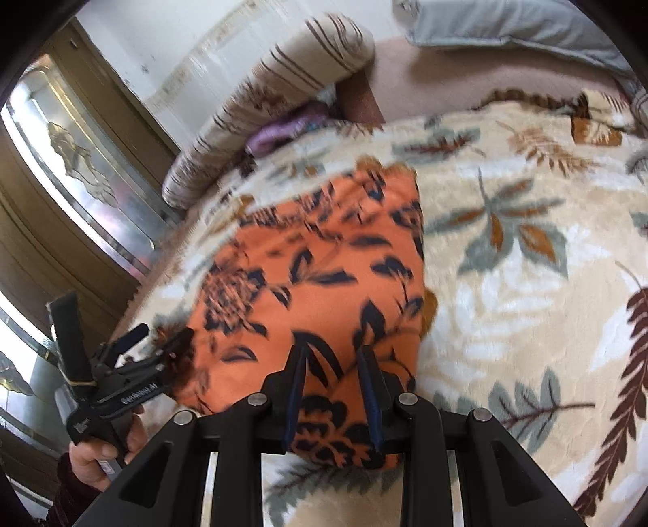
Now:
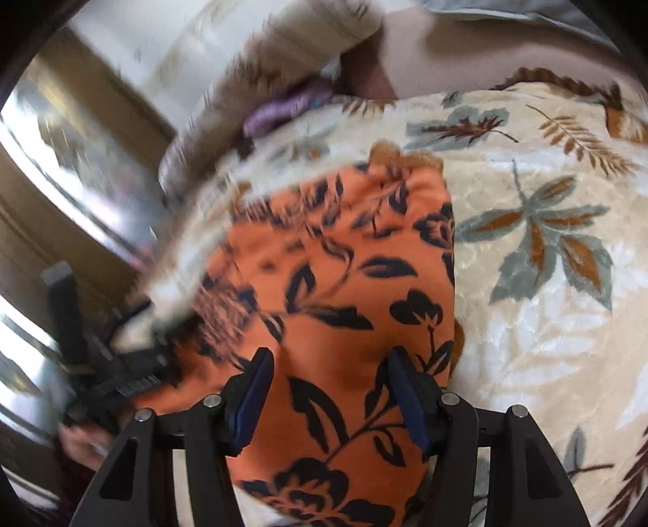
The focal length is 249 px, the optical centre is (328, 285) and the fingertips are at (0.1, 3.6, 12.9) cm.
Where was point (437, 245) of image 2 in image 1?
[409, 230]
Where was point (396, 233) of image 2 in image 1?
[376, 221]
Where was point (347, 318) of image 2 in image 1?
[338, 279]
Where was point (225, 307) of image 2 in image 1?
[236, 285]
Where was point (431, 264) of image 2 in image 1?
[403, 241]
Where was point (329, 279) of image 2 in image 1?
[323, 255]
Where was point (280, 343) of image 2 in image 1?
[287, 306]
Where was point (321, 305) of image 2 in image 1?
[318, 273]
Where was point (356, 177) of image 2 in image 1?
[344, 181]
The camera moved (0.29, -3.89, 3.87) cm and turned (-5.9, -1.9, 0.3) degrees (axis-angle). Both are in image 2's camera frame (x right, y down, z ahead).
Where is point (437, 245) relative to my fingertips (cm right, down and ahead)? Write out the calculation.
In image 1: (409, 230)
Lens distortion: small
Corrected for the turn = (409, 230) rotated by (5.9, 1.9, -0.3) degrees = (420, 201)
Parallax in y = 201 − 245 = -44 px
Pixels from centre = 201 − 285 = -84 px
Depth = (focal length × move down − pixels from centre × move ahead) / parallax = (249 × (-3.89) − (-84) × 3.87) / (-44) = (-968.61 − (-325.08)) / (-44) = -643.53 / (-44) = 14.6 cm
Right of the camera ≈ 6.9 cm
Down from the camera ≈ -2.5 cm
From the fingertips = (right, down, depth) − fingertips = (6.9, -2.5, 14.6) − (0.1, 3.6, 12.9) = (6.8, -6.1, 1.7) cm
Between the fingers? no
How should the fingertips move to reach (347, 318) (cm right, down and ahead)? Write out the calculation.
In image 1: (338, 279)
Lens distortion: small
Corrected for the turn = (338, 279) rotated by (5.9, 1.9, -0.3) degrees = (346, 253)
Parallax in y = 253 − 318 = -65 px
Pixels from centre = 253 − 285 = -32 px
Depth = (focal length × move down − pixels from centre × move ahead) / parallax = (249 × (-3.89) − (-32) × 3.87) / (-65) = (-968.61 − (-123.84)) / (-65) = -844.77 / (-65) = 13.0 cm
Right of the camera = (x − centre x) × depth / focal length = (347 − 328) × 13.0 / 249 = 1.0 cm
Down from the camera = (y − centre y) × depth / focal length = (318 − 285) × 13.0 / 249 = 1.7 cm
From the fingertips = (right, down, depth) − fingertips = (1.0, 1.7, 13.0) − (0.1, 3.6, 12.9) = (0.9, -1.9, 0.1) cm
Between the fingers? no
